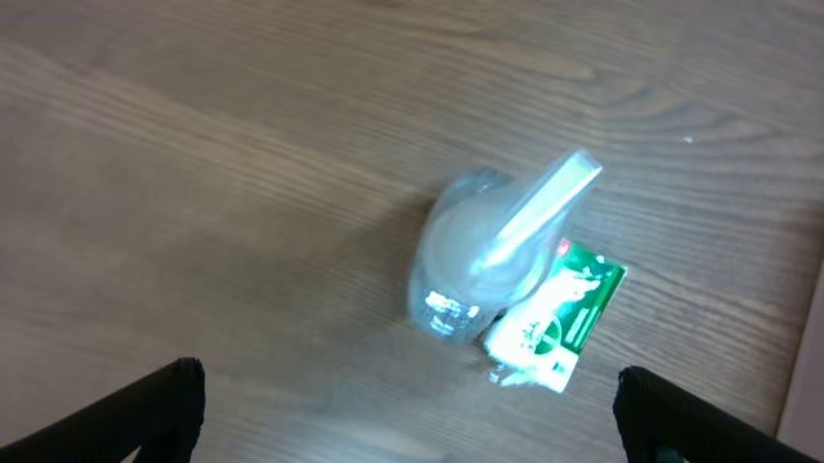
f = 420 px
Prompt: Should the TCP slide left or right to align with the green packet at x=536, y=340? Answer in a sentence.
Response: For alignment with the green packet at x=536, y=340, the direction of travel is right.

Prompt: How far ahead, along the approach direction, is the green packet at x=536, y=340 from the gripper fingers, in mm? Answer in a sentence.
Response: Measured along the approach axis, the fingertips are short of the green packet at x=536, y=340 by 129 millimetres.

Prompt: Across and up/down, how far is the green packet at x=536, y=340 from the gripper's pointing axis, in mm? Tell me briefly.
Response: It's 75 millimetres right and 98 millimetres down.

